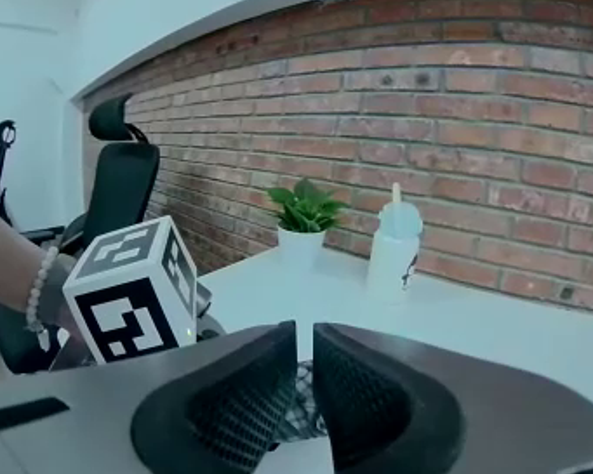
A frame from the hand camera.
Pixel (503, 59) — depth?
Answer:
0.391 meters
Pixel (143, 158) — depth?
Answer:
0.872 meters
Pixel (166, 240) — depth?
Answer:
0.164 meters
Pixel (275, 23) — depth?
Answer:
0.686 meters
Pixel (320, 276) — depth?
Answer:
0.605 meters
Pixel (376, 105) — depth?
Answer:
0.580 meters
